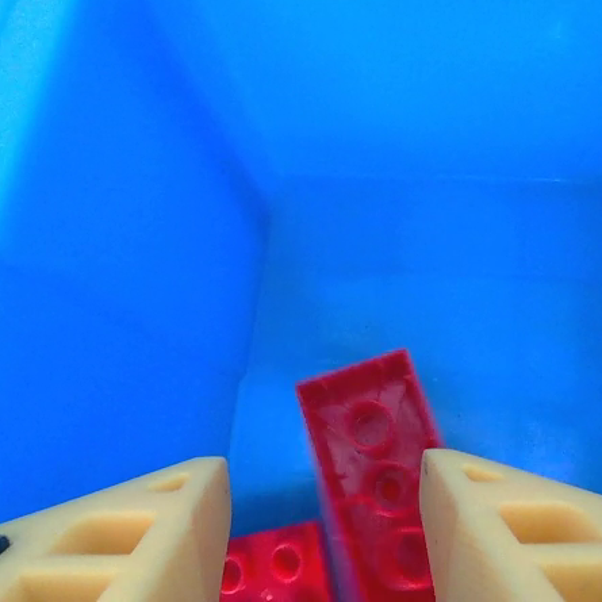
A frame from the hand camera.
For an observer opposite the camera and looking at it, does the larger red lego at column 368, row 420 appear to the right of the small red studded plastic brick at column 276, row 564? No.
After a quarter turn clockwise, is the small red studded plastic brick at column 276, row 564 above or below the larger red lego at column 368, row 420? Above.
